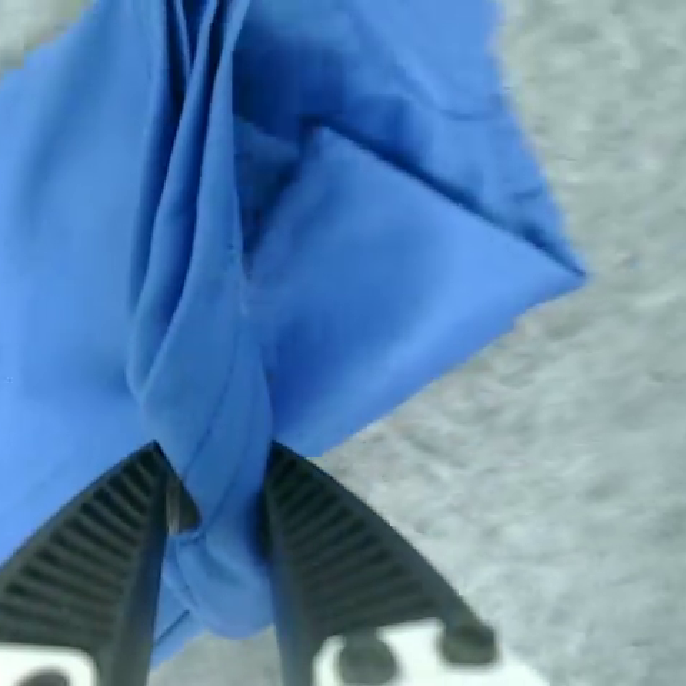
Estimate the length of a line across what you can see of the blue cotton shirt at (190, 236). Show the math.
Real span ≈ 13.4 cm
Endpoints: (50, 42), (340, 442)
Span in pixels = √((340 − 50)² + (442 − 42)²) = 494 px
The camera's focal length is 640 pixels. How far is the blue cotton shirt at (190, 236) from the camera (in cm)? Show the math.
Depth = focal length × real span ÷ span in pixels = 640 × 13.4 ÷ 494 = 17.4 cm
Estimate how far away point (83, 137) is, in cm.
16.8
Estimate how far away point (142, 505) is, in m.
0.107
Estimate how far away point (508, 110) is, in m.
0.173
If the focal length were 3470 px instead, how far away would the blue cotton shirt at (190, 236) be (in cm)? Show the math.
Depth = focal length × real span ÷ span in pixels = 3470 × 13.4 ÷ 494 = 94.1 cm
